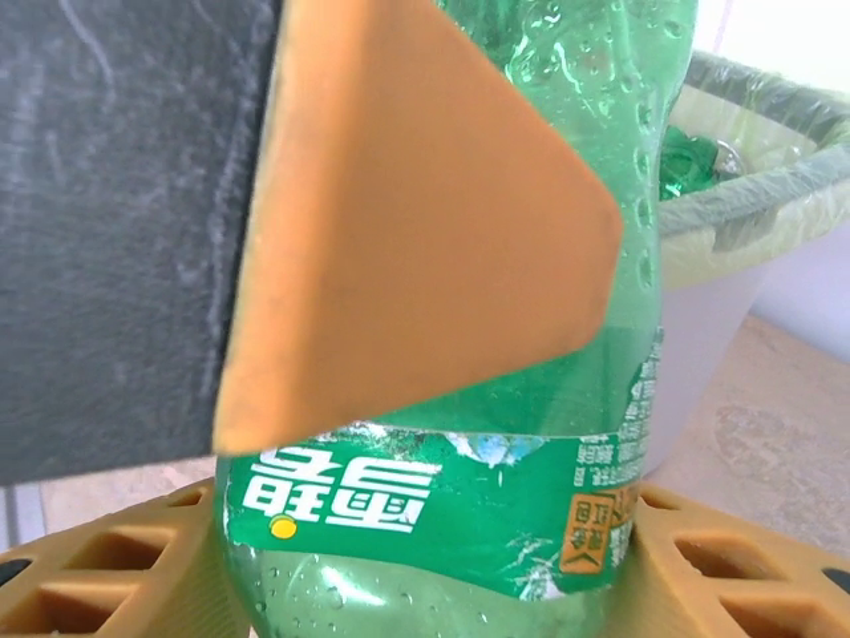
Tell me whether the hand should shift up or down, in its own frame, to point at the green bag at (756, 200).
up
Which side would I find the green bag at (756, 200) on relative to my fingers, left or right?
right
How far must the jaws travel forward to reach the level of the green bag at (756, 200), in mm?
138
